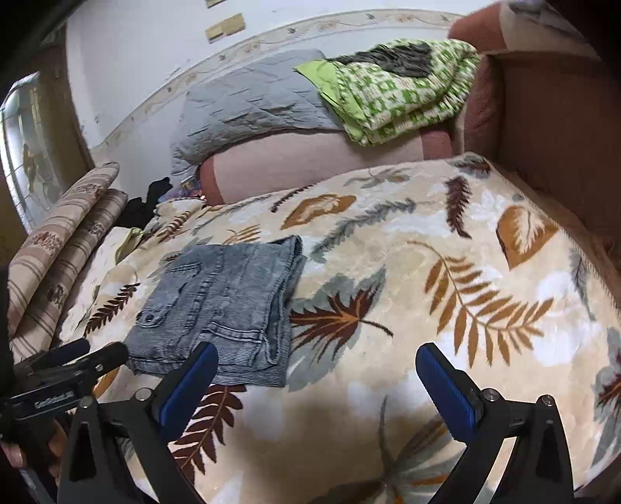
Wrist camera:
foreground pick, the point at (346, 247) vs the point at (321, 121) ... the point at (346, 247)
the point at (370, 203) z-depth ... 414 millimeters
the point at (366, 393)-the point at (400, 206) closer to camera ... the point at (366, 393)
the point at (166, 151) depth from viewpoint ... 872 millimeters
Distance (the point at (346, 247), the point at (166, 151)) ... 1067 millimeters
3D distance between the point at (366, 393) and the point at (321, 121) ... 619 millimeters
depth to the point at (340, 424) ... 156 millimeters
